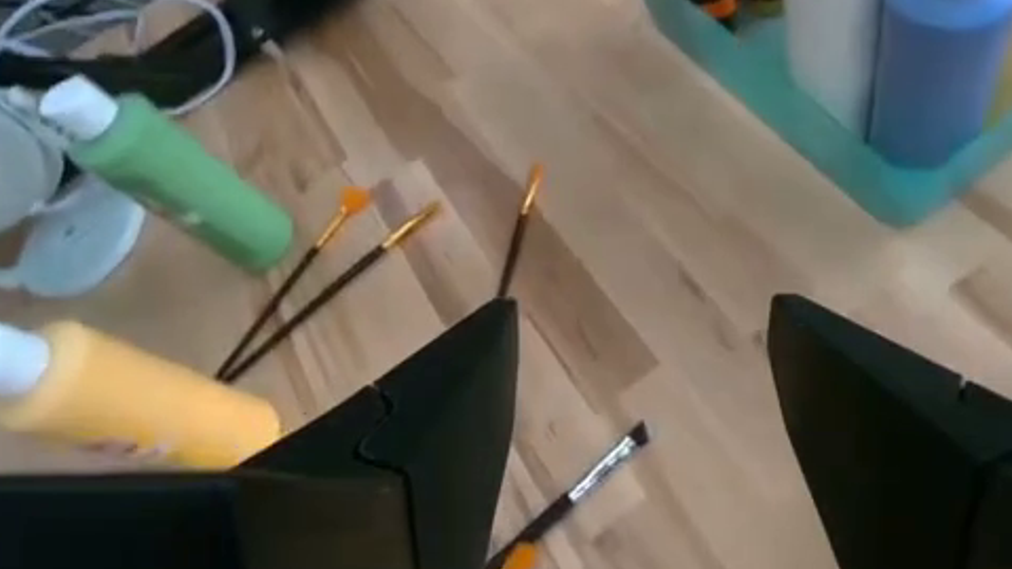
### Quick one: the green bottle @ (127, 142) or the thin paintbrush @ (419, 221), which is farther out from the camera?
thin paintbrush

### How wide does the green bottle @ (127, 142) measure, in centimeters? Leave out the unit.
4.7

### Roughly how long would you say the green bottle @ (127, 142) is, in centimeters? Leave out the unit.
16.5

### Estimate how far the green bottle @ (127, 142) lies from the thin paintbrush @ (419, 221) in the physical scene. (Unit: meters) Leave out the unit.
0.168

